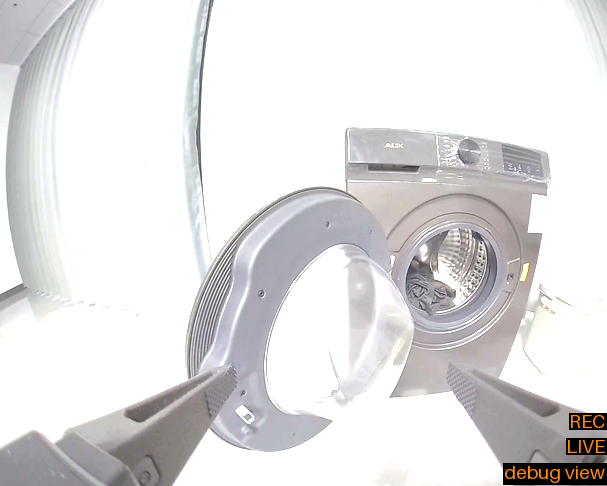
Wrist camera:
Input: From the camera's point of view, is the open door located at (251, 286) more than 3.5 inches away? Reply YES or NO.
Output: YES
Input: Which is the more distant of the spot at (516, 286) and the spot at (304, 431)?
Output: The spot at (516, 286)
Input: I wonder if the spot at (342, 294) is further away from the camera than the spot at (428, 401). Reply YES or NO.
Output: NO
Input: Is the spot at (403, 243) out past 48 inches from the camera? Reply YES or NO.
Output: NO
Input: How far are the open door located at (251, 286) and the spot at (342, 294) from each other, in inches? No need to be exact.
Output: 5 inches
